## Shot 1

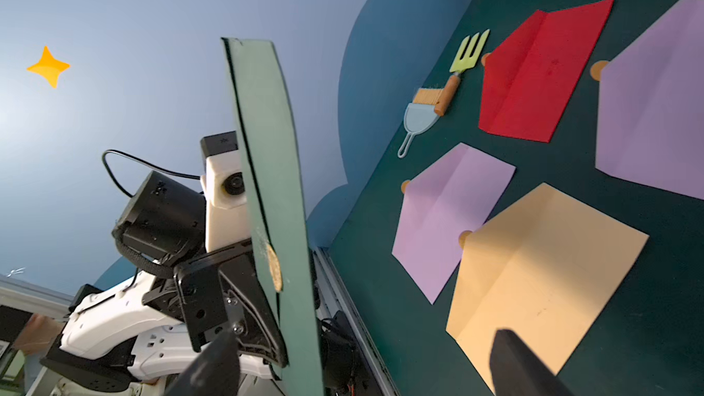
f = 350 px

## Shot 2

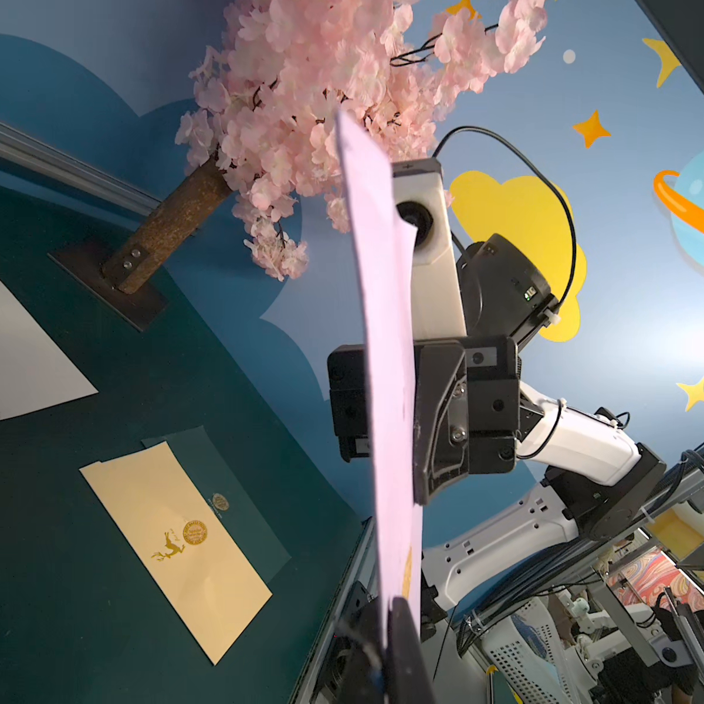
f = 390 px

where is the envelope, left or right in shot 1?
Right.
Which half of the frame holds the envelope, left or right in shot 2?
Left.
